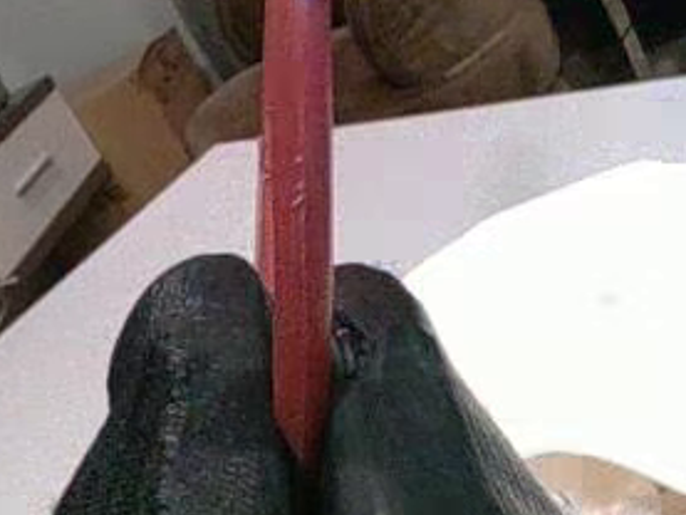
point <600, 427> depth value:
26.9 cm
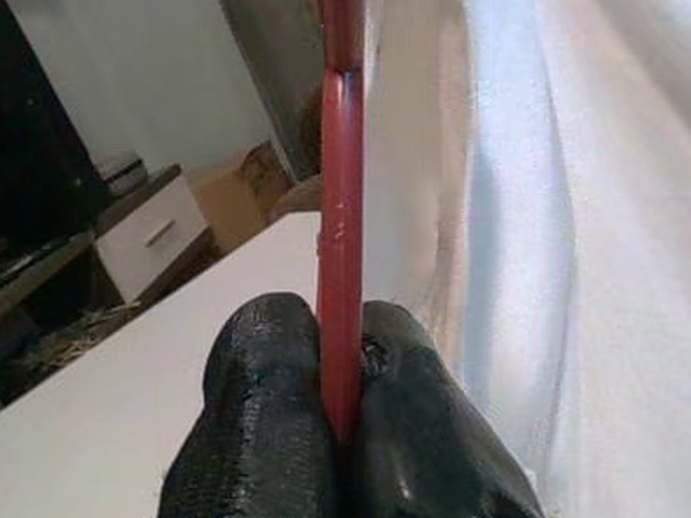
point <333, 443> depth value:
6.9 cm
